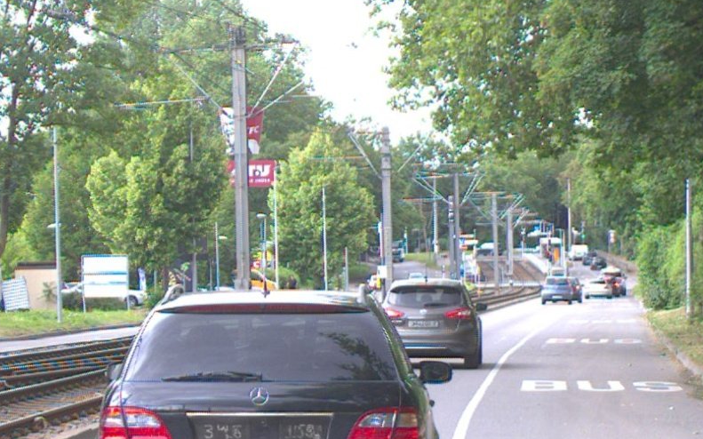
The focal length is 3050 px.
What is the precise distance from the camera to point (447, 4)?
65.7m

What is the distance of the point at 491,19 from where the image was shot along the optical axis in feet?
195

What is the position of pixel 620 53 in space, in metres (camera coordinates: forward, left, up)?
(45.00, -3.95, 2.41)

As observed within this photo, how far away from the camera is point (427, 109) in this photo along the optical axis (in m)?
68.2

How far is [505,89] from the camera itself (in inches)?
2441

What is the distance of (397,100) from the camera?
74.9 meters

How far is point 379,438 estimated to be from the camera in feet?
47.5

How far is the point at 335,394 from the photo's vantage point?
575 inches

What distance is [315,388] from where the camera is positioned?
1454cm

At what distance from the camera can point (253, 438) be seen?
571 inches

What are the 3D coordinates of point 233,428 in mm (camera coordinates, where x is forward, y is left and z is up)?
(14487, 562, -989)

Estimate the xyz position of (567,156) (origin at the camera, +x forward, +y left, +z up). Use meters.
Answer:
(68.40, -4.82, 1.39)

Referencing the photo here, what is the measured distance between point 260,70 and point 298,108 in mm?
1379
